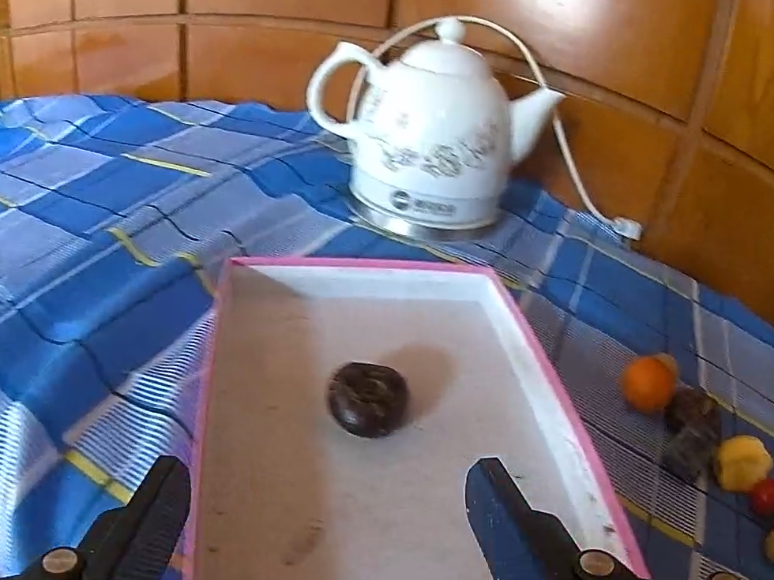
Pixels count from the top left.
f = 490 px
An arm moving in from the image's right side grabs the first object it reaches horizontally. Which is it, the orange at column 648, row 383 or the dark round fruit at column 367, row 398?

the orange

Which is horizontally closer to the right edge of the image, the dark round fruit at column 367, row 398 or the orange at column 648, row 383?

the orange

